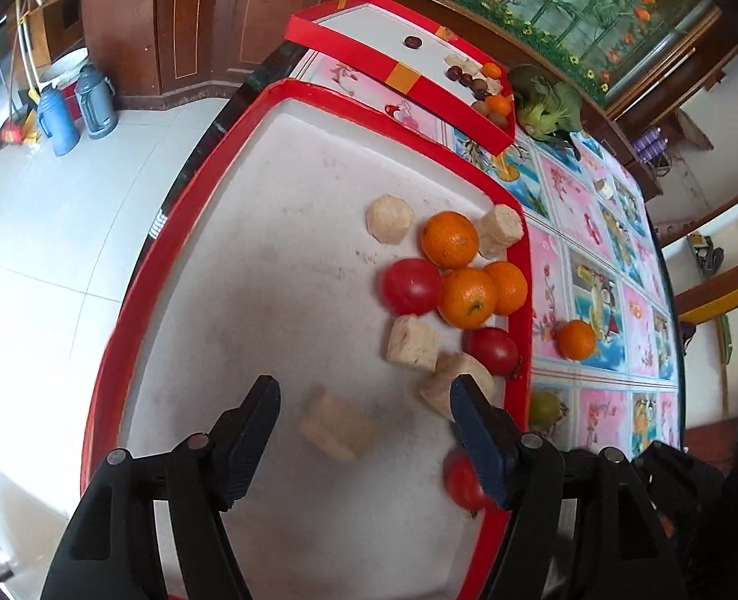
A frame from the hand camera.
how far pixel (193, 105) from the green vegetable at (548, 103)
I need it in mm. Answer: approx 1419 mm
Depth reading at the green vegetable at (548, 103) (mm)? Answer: Roughly 289 mm.
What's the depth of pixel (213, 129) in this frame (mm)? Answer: About 169 mm.
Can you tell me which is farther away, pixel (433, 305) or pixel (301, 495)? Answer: Probably pixel (433, 305).
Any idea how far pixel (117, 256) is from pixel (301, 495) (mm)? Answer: My estimate is 1043 mm.
